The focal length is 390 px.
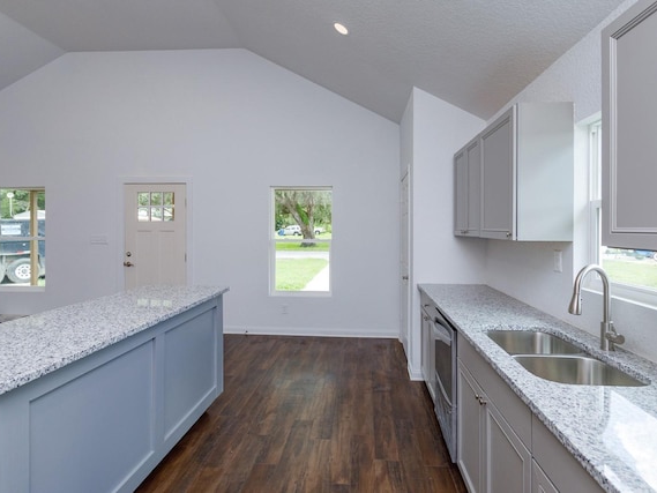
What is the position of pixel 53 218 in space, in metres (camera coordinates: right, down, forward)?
(-3.75, -0.38, 5.52)

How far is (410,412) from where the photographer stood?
2.95 m

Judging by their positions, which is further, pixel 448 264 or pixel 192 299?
pixel 448 264

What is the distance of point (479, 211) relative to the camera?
9.10 ft

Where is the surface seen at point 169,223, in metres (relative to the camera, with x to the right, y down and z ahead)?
(-2.13, -0.31, 5.36)

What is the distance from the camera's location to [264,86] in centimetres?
516

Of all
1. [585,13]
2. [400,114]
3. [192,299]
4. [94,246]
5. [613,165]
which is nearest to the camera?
[613,165]

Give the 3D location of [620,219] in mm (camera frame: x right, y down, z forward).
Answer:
(842, -77, 1111)

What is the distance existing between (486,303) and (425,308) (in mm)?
613

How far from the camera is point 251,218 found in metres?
5.21

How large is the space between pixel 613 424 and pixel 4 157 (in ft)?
23.3

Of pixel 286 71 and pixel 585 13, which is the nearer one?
pixel 585 13

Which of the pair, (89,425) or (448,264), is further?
(448,264)

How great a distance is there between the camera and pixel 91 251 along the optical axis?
215 inches

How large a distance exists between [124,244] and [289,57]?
327cm

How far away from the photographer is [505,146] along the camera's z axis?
2264 millimetres

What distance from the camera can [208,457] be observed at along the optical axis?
2.40m

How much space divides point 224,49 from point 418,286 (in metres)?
4.00

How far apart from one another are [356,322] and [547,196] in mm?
3354

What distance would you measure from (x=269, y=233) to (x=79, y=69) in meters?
3.42

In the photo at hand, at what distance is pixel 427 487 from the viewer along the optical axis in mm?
2094

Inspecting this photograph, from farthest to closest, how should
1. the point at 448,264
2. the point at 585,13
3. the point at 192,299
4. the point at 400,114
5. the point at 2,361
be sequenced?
1. the point at 400,114
2. the point at 448,264
3. the point at 192,299
4. the point at 585,13
5. the point at 2,361

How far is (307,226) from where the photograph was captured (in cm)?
522
